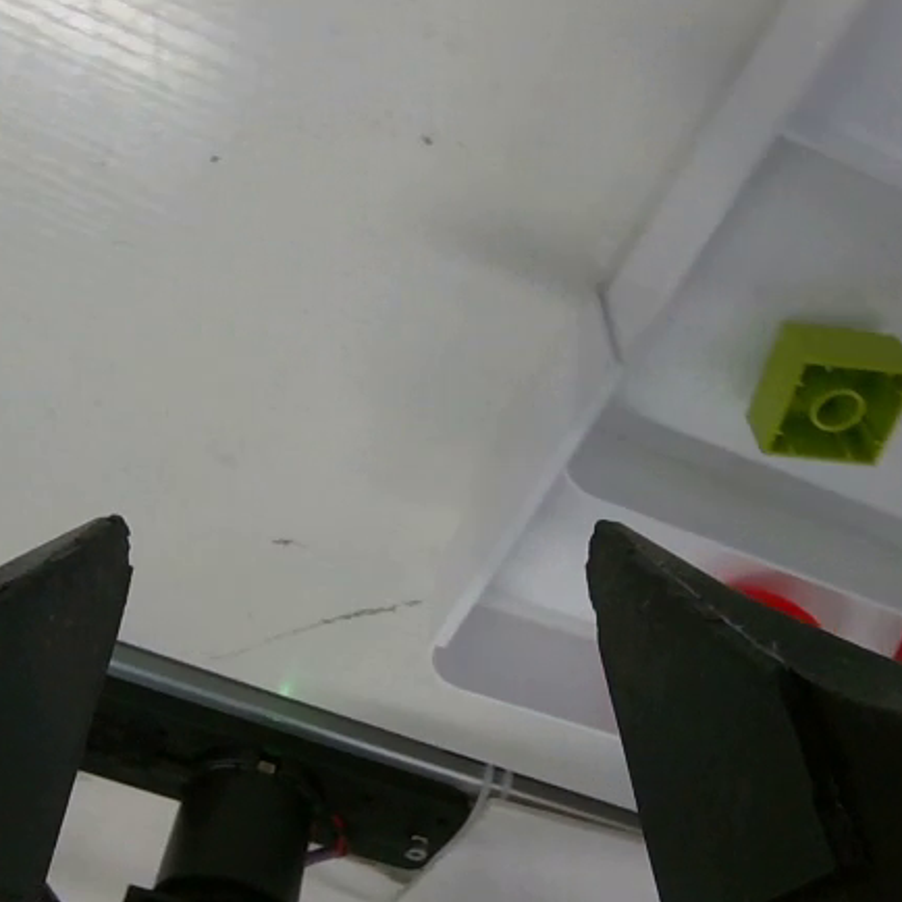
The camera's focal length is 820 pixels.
Quick one: fingertip distance to the white divided tray at (855,190)?
A) 34.8 centimeters B) 15.8 centimeters
B) 15.8 centimeters

